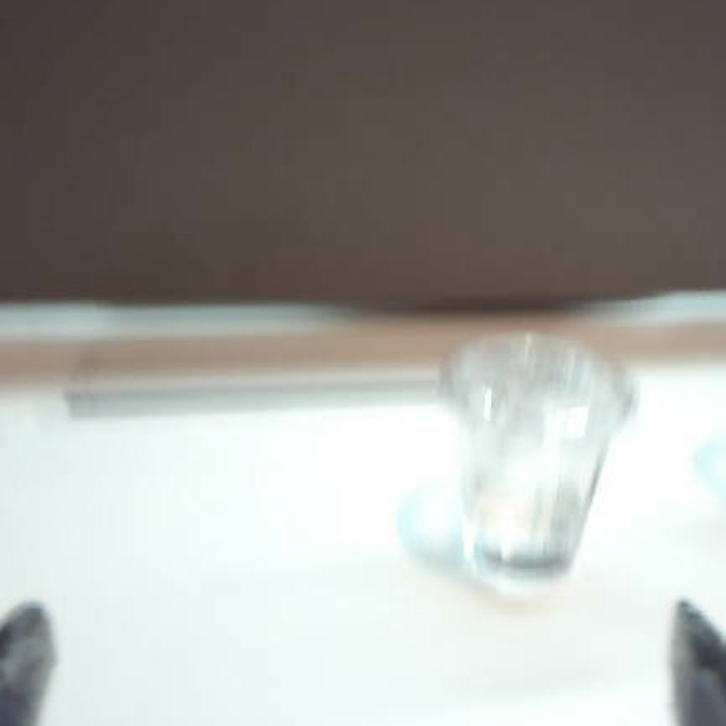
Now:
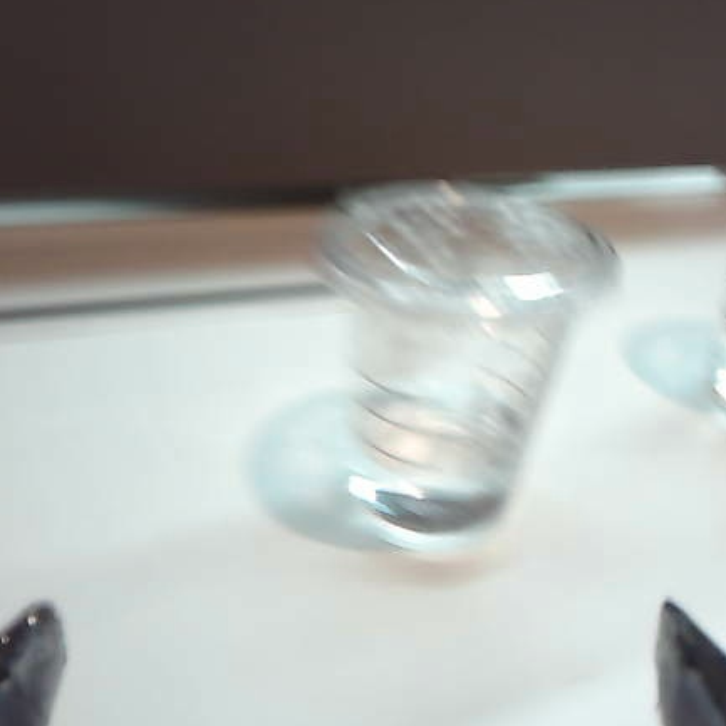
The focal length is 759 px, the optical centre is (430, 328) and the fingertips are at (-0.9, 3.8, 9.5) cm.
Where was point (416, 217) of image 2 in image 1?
[503, 358]
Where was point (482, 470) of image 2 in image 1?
[547, 535]
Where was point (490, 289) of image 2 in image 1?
[547, 413]
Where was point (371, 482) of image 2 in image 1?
[474, 538]
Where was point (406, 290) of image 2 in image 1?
[490, 411]
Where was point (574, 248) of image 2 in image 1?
[610, 386]
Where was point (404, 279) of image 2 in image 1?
[489, 402]
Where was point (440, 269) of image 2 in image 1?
[514, 397]
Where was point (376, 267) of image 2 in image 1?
[471, 392]
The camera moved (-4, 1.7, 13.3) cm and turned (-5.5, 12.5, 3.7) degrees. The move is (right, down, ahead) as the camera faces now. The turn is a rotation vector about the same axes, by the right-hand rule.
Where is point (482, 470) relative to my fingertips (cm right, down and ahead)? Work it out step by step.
Match in image 1: (547, 535)
Lens distortion: small
Without the rotation = (547, 535) rotated by (5.5, -12.5, -3.7) degrees = (390, 454)
Parallax in x = 390 - 482 = -92 px
Pixels from centre = 390 - 430 = -40 px
Depth = (focal length × move right - pixels from centre × move ahead) / parallax = (759 × (-4) - (-40) × 13.3) / (-92) = (-3036 - (-532)) / (-92) = -2504 / (-92) = 27.2 cm
Right of the camera = (x - centre x) × depth / focal length = (482 - 430) × 27.2 / 759 = 1.9 cm
Down from the camera = (y - centre y) × depth / focal length = (470 - 328) × 27.2 / 759 = 5.1 cm
Offset = (right, down, depth) - fingertips = (1.9, 5.1, 27.2) - (-0.9, 3.8, 9.5) = (2.8, 1.3, 17.7) cm
Is that point where the fingertips would close? no
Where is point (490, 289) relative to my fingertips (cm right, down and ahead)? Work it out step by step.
Match in image 1: (547, 413)
Lens distortion: small
Without the rotation = (547, 413) rotated by (5.5, -12.5, -3.7) degrees = (383, 337)
Parallax in x = 383 - 490 = -107 px
Pixels from centre = 383 - 430 = -47 px
Depth = (focal length × move right - pixels from centre × move ahead) / parallax = (759 × (-4) - (-47) × 13.3) / (-107) = (-3036 - (-625.1)) / (-107) = -2410.9 / (-107) = 22.5 cm
Right of the camera = (x - centre x) × depth / focal length = (490 - 430) × 22.5 / 759 = 1.8 cm
Down from the camera = (y - centre y) × depth / focal length = (289 - 328) × 22.5 / 759 = -1.2 cm
Offset = (right, down, depth) - fingertips = (1.8, -1.2, 22.5) - (-0.9, 3.8, 9.5) = (2.7, -5.0, 13.0) cm
Is that point where the fingertips would close? no
